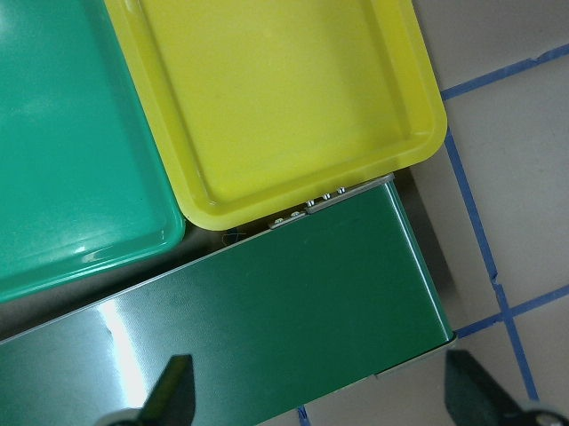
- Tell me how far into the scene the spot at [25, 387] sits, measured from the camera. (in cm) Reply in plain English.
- Somewhere near 33.9 centimetres.
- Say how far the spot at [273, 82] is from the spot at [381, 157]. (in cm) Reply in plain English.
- About 12.9 centimetres.
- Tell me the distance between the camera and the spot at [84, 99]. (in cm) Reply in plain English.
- Depth: 39.4 centimetres.
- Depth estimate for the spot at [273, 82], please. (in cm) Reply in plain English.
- 40.4 centimetres, roughly.
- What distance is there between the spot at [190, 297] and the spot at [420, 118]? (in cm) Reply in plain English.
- Close to 27.0 centimetres.
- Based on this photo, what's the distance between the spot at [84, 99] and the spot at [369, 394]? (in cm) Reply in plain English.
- The distance is about 41.0 centimetres.
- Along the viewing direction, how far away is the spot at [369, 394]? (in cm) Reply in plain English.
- The depth is 43.1 centimetres.
